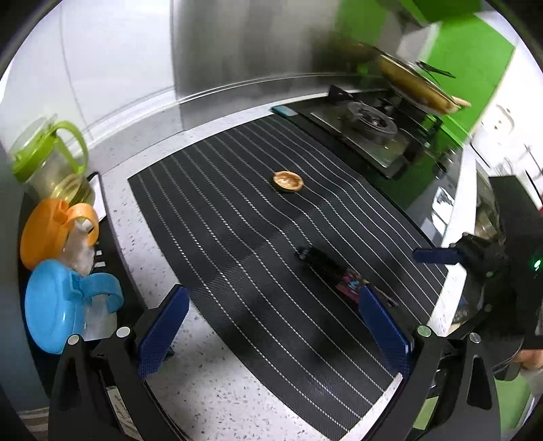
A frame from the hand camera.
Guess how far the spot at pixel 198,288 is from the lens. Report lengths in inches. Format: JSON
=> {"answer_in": 7.7}
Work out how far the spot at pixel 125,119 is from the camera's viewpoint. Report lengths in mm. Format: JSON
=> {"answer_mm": 226}
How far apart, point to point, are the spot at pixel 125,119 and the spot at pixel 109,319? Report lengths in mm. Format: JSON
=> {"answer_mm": 276}
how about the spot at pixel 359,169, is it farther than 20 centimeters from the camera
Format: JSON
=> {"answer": true}
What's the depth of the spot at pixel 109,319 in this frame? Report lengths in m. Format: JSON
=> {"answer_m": 0.141}
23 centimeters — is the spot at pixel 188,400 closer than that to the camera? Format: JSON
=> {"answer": true}
